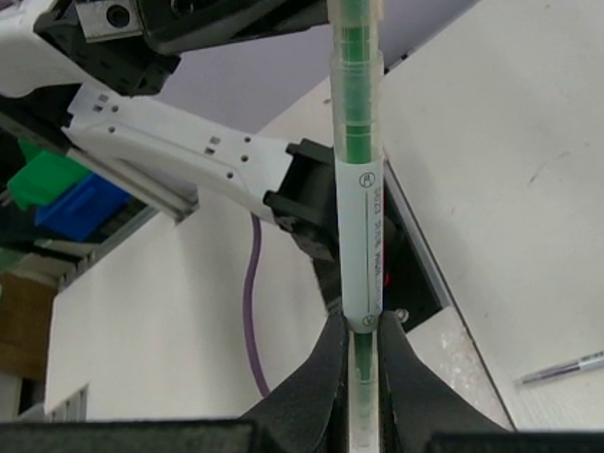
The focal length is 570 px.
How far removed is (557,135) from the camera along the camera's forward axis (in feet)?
1.634

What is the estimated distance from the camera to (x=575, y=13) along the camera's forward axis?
1.802 ft

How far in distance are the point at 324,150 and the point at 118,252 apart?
1.735ft

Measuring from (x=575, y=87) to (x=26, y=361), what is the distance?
7.643ft

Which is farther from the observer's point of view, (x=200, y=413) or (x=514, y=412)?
(x=200, y=413)

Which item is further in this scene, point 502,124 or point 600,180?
point 502,124

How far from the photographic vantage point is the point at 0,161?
140.2 centimetres

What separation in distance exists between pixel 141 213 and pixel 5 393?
6.030 feet

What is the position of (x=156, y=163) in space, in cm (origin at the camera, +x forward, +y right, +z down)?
(50.3, -12.3, -5.4)

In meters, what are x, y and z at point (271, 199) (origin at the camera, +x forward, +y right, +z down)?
(0.458, -0.023, -0.021)

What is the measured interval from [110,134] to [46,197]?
633 millimetres

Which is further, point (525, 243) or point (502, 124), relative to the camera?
point (502, 124)

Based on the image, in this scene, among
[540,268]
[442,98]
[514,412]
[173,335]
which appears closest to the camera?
[514,412]

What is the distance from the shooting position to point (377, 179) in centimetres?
12.0

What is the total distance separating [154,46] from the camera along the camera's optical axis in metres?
0.156

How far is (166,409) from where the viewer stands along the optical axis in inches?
26.01

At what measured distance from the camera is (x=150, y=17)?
14.7cm

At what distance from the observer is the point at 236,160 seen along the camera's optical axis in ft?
1.541

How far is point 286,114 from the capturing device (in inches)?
30.48

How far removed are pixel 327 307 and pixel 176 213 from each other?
322 mm

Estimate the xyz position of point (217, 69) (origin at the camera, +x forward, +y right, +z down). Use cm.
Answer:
(71.8, -10.1, -19.2)

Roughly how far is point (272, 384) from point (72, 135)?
0.975ft

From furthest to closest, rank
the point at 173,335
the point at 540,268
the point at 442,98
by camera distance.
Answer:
the point at 173,335, the point at 442,98, the point at 540,268
